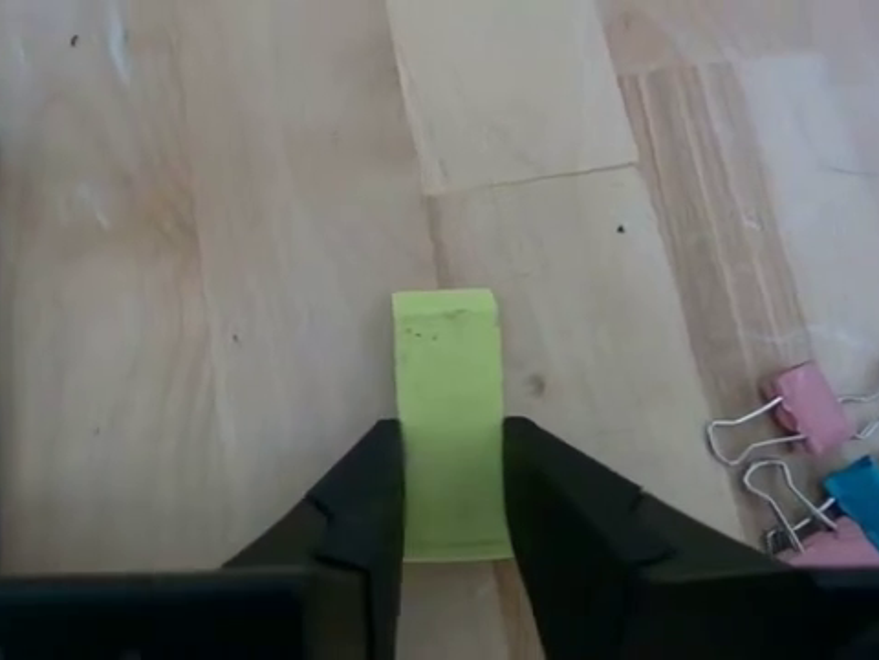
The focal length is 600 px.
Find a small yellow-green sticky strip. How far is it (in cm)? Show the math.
Location: (449, 373)
Edges: (444, 291), (458, 559)
Size in the image = √((458 - 444)² + (559 - 291)²) = 268 px
Actual size ≈ 4.4 cm
Distance = focal length · actual size / size in the image = 600 · 4.4 / 268 = 9.9 cm
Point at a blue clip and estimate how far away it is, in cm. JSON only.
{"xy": [872, 501], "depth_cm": 10.0}
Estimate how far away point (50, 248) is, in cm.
10.8
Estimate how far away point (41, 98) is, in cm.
11.4
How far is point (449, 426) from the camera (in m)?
0.099
